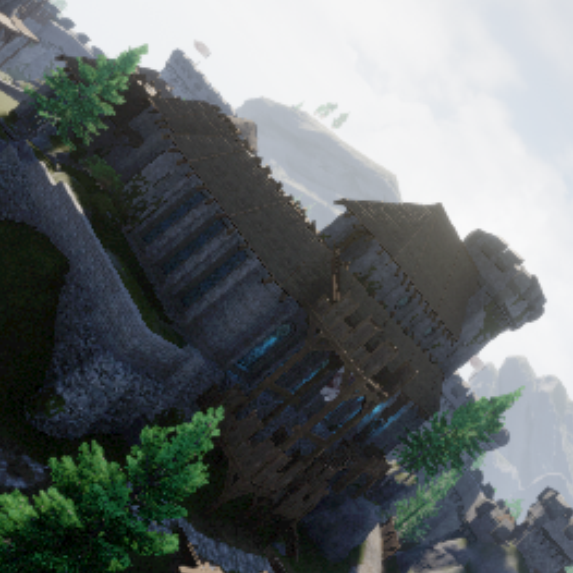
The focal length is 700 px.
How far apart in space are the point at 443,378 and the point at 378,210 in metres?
17.8

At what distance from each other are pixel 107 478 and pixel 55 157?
33657 mm

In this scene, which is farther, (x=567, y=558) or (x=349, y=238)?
(x=567, y=558)

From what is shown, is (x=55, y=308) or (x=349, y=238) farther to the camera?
(x=349, y=238)

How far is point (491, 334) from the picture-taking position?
62.5m

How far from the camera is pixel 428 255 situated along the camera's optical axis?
169ft

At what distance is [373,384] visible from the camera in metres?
37.8

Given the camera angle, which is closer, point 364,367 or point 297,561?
point 364,367

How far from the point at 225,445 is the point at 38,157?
22.2 m

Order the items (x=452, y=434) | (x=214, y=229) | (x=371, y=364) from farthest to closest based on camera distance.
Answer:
(x=452, y=434), (x=214, y=229), (x=371, y=364)

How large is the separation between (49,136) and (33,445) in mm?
24322

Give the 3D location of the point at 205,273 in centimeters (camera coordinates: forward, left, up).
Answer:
(4277, 418, 67)

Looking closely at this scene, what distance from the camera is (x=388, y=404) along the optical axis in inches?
2133

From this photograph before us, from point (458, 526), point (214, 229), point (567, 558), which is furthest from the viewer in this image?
point (458, 526)

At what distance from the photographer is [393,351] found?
36613 mm

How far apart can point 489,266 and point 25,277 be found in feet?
120

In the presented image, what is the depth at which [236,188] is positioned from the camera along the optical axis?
149 ft

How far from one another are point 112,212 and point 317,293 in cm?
1507

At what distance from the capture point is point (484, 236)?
6155 centimetres

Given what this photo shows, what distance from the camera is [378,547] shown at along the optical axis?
216 ft

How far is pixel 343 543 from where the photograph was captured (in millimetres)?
56294

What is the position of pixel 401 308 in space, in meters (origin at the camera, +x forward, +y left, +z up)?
(52.88, -9.10, -1.73)

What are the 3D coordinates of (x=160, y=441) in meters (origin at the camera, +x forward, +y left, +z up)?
(22.23, 3.52, -4.70)
